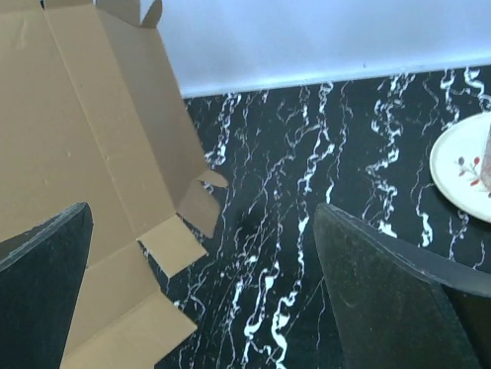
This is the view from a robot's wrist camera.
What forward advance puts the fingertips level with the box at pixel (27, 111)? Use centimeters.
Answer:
18.7 centimeters
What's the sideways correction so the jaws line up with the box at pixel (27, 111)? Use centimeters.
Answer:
16.5 centimeters to the left
